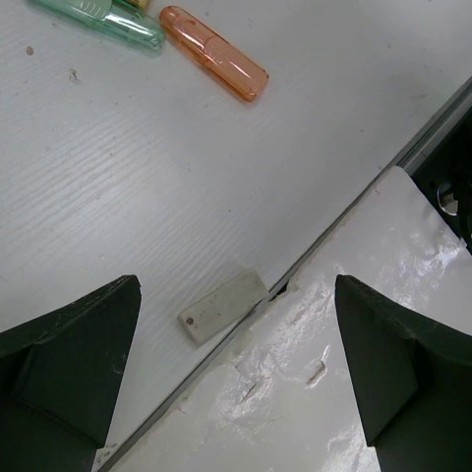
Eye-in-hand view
From the end effector fingertips to the orange highlighter at pixel (217, 56) it is 18.1 cm.
From the fingertips, the distance to the green highlighter at pixel (119, 19) comes to 19.6 cm.
